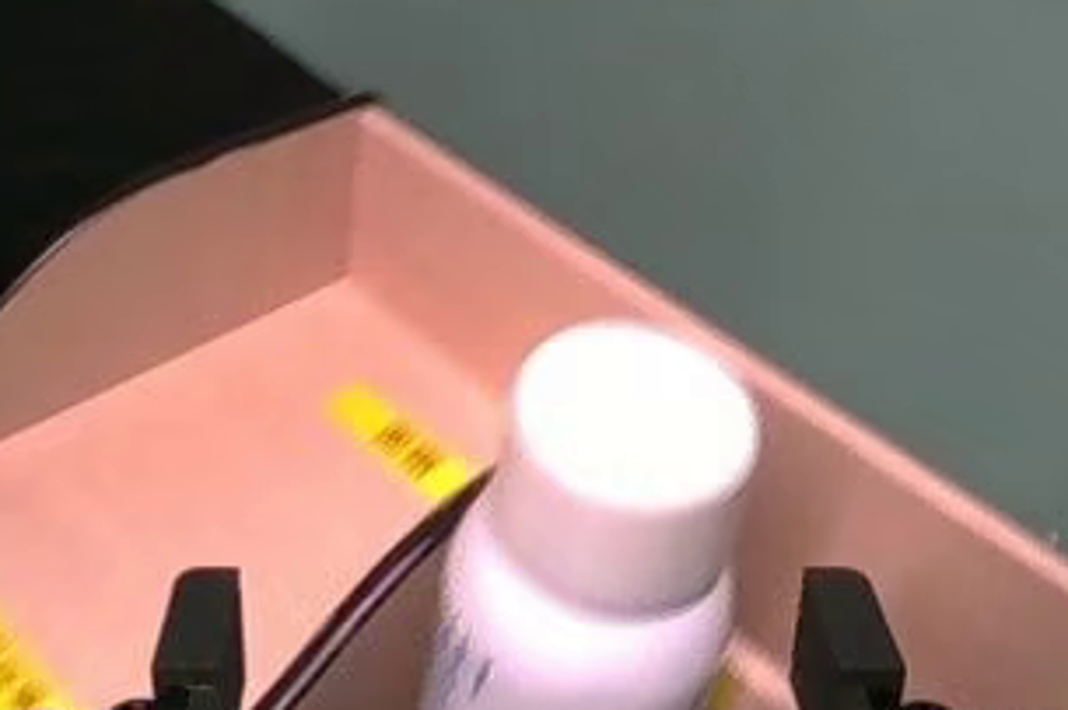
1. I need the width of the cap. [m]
0.031 m
